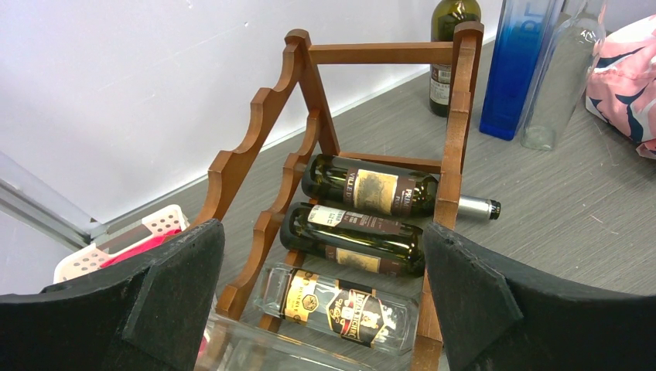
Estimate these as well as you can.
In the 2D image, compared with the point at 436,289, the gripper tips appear higher.
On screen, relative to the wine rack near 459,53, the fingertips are lower.
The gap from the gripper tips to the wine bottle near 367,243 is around 29 centimeters.
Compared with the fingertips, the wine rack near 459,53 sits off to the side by 14 centimeters right.
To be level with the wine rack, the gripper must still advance 26 centimeters.
